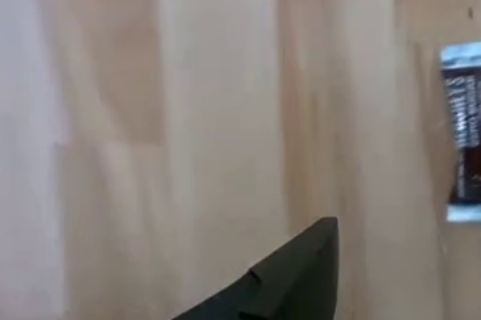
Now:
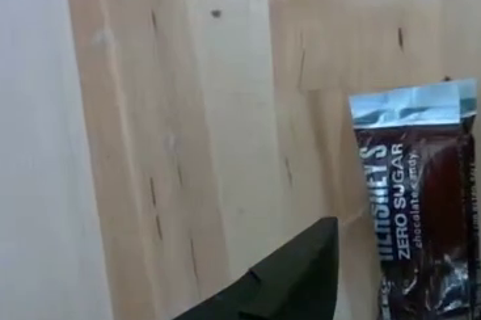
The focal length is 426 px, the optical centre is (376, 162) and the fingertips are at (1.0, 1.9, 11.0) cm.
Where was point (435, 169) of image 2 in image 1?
out of view
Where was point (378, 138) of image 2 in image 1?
[456, 73]
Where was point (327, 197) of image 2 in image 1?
[422, 108]
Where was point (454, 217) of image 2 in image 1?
out of view
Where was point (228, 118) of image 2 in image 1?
[365, 59]
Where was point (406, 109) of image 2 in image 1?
[474, 56]
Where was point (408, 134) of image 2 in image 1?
[475, 71]
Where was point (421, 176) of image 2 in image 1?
out of view
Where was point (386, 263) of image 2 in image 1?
[463, 148]
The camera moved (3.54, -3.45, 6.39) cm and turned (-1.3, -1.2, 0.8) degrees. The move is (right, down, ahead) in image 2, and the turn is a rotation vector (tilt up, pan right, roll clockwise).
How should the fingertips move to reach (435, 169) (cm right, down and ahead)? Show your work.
In image 1: out of view, so can't triangulate
Depth: about 10.2 cm
Right of the camera = (x - centre x) * depth / focal length = (435 - 376) * 10.2 / 426 = 1.4 cm
Down from the camera = (y - centre y) * depth / focal length = (169 - 162) * 10.2 / 426 = 0.2 cm
From the fingertips = (right, down, depth) - fingertips = (1.4, 0.2, 10.2) - (1.0, 1.9, 11.0) = (0.4, -1.7, -0.8) cm
Is that point where the fingertips would close? no
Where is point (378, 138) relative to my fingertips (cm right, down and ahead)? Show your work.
In image 1: (456, 73)
Lens distortion: small
With the camera's turn undone = (456, 73) rotated by (1.3, 1.2, -0.8) degrees = (464, 61)
Disparity in x = 464 - 378 = 86 px
Pixels from centre = 464 - 376 = 88 px
Depth = (focal length * move right - pixels from centre * move ahead) / disparity = (426 * 3.54 - 88 * 6.39) / 86 = (1508.04 - 562.32) / 86 = 945.72 / 86 = 11.0 cm
Right of the camera = (x - centre x) * depth / focal length = (378 - 376) * 11.0 / 426 = 0.1 cm
Down from the camera = (y - centre y) * depth / focal length = (138 - 162) * 11.0 / 426 = -0.6 cm
From the fingertips = (right, down, depth) - fingertips = (0.1, -0.6, 11.0) - (1.0, 1.9, 11.0) = (-0.9, -2.5, 0.0) cm
Is that point where the fingertips would close? no
